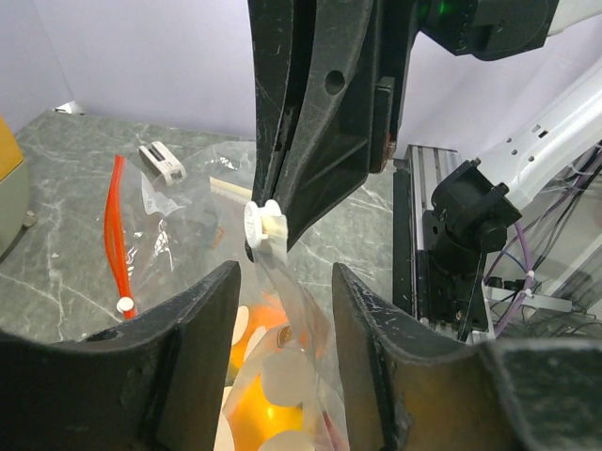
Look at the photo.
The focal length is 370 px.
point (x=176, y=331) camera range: 82mm
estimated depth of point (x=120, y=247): 424mm
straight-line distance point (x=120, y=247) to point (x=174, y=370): 392mm
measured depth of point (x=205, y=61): 666mm
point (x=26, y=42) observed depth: 655mm
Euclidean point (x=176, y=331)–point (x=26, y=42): 818mm
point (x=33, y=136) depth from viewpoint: 674mm
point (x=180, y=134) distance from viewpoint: 703mm
